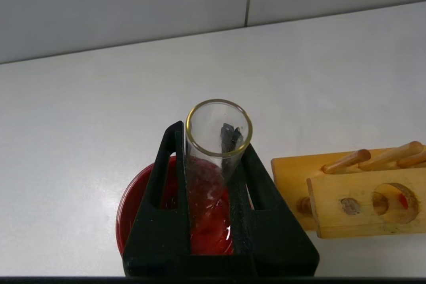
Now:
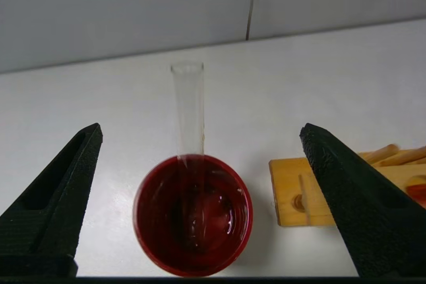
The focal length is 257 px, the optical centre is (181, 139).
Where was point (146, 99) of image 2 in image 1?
[136, 92]
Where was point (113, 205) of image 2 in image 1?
[100, 209]
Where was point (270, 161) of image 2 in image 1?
[272, 160]
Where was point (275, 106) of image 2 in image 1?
[277, 98]
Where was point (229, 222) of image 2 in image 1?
[227, 228]
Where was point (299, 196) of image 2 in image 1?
[306, 200]
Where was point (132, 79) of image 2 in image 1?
[120, 71]
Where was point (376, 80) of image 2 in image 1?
[389, 68]
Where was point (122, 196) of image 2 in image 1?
[111, 199]
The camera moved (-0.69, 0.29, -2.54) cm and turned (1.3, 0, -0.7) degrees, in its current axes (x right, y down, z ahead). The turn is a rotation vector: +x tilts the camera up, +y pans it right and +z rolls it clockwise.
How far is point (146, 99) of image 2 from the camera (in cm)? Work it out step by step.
Same point in image 1: (136, 92)
Lens distortion: small
Corrected for the turn = (136, 92) rotated by (-1.3, 0, 0.7) degrees = (137, 97)
Parallax in x = 137 - 146 = -9 px, too small to triangulate
Depth by eye ≈ 31.4 cm
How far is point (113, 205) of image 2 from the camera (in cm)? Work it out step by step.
Same point in image 1: (100, 209)
Lens distortion: small
Corrected for the turn = (100, 209) rotated by (-1.3, 0, 0.7) degrees = (99, 214)
Parallax in x = 99 - 113 = -14 px
Pixels from centre = 99 - 181 = -82 px
Depth = (focal length · move right - pixels from centre · move ahead) / parallax = (257 · (-0.69) - (-82) · (-2.54)) / (-14) = (-177.33 - 208.28) / (-14) = -385.61 / (-14) = 27.5 cm
